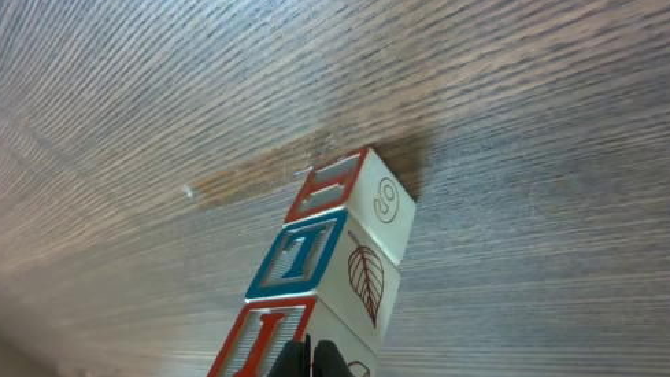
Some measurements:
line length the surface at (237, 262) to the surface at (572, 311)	15.8 cm
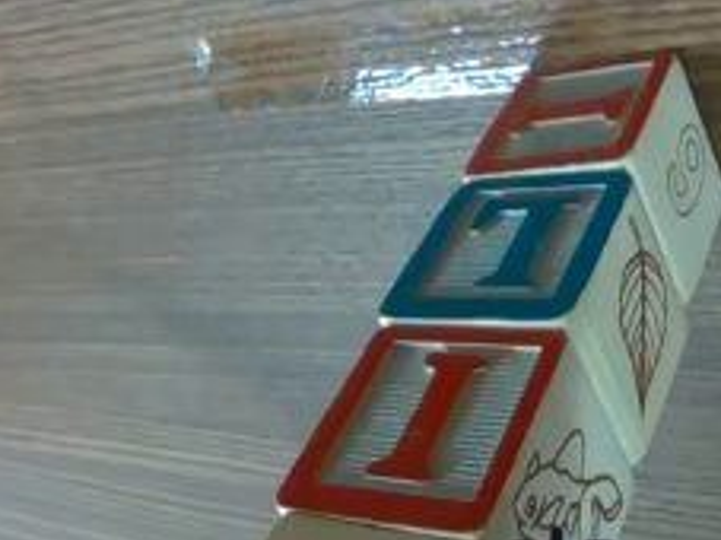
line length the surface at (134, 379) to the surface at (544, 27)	20.7 cm
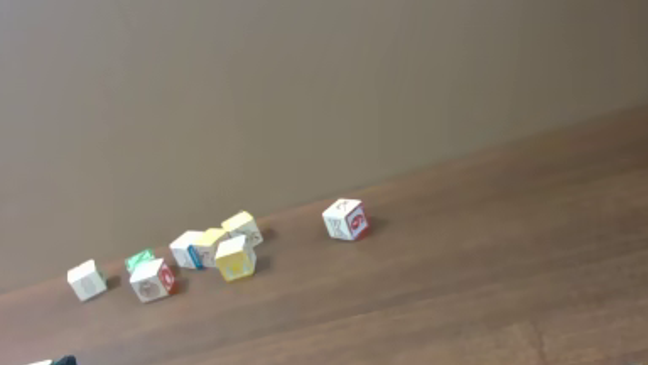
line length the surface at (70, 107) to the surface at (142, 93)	8.6 cm
